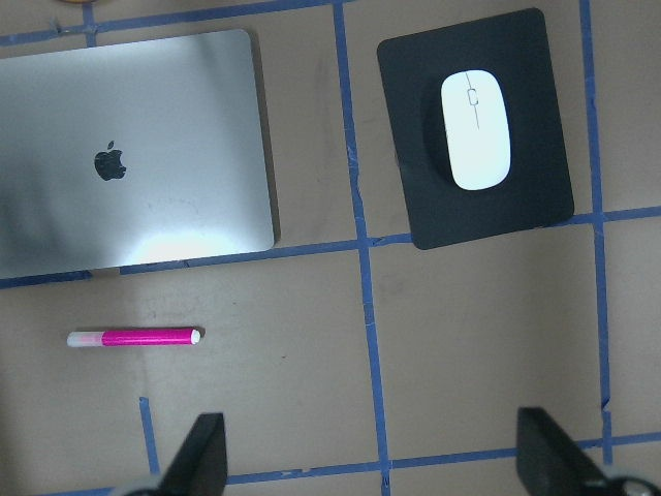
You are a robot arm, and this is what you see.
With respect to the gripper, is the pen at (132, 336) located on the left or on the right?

left

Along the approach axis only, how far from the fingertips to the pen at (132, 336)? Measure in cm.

32.5 cm ahead.

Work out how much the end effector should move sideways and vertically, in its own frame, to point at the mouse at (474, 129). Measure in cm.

Aligning the claw with the mouse at (474, 129) in the gripper frame takes 12.1 cm to the right and 13.6 cm up.

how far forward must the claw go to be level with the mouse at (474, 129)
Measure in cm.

About 31.1 cm along the axis.

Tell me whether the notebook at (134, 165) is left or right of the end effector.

From what I can see, left.

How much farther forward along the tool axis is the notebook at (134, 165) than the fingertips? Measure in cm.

Roughly 33.3 cm ahead of the tips.

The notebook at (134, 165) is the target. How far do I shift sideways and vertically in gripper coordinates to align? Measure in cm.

The gripper should go 21.1 cm to the left and 10.4 cm up.

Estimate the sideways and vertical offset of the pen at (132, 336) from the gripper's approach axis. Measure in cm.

The sideways and vertical offset from the gripper's axis to the pen at (132, 336) is 21.7 cm to the left and 6.9 cm down.

